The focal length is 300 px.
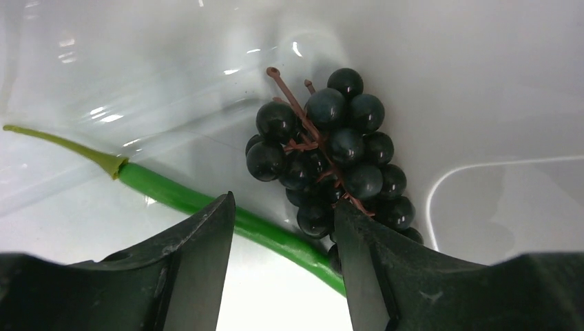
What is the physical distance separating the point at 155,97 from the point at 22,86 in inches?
2.22

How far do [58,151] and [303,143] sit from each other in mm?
120

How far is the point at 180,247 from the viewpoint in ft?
0.281

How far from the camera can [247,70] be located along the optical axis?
0.501ft

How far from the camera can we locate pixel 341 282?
176 millimetres

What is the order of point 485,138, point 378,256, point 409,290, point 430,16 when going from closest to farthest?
point 409,290 < point 378,256 < point 430,16 < point 485,138

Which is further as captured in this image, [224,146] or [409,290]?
[224,146]

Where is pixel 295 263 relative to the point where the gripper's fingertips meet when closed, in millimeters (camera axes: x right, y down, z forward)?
(7, 36, 24)

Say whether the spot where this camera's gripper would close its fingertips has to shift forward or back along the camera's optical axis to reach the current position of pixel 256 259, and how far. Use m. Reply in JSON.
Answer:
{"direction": "forward", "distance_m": 0.028}

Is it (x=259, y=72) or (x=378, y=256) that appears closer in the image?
(x=378, y=256)

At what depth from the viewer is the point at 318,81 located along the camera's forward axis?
160 millimetres

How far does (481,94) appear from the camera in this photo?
0.583 feet

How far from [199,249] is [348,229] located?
0.191 feet

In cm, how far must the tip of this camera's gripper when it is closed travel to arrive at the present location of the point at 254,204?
2.4

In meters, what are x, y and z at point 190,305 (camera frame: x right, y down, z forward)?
(-0.029, 0.042, 0.090)

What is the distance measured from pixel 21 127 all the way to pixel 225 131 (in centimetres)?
9.3

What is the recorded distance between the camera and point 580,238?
213 mm

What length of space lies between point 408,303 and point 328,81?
0.371 ft

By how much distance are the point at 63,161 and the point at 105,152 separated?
0.021 meters

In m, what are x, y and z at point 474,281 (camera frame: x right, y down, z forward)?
(0.027, 0.016, 0.042)

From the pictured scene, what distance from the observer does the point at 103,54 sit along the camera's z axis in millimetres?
137

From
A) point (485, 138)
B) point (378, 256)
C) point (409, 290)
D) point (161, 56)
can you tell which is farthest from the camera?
point (485, 138)

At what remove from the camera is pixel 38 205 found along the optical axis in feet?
0.484

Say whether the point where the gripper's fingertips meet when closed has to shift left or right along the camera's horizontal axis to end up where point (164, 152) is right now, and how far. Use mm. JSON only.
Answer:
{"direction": "left", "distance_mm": 61}

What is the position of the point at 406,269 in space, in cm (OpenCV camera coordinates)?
(2.6, 2.2, 6.5)

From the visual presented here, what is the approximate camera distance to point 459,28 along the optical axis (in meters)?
0.167

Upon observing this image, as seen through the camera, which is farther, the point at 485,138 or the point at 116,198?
the point at 485,138
